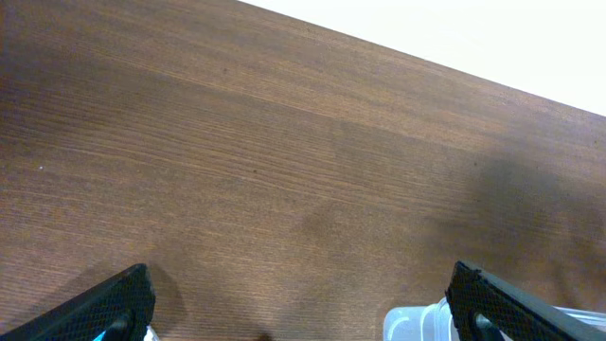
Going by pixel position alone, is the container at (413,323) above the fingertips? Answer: No.
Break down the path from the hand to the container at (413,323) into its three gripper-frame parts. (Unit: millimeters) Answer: Right by 110 mm / down by 200 mm / forward by 138 mm.
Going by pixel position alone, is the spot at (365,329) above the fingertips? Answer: No.
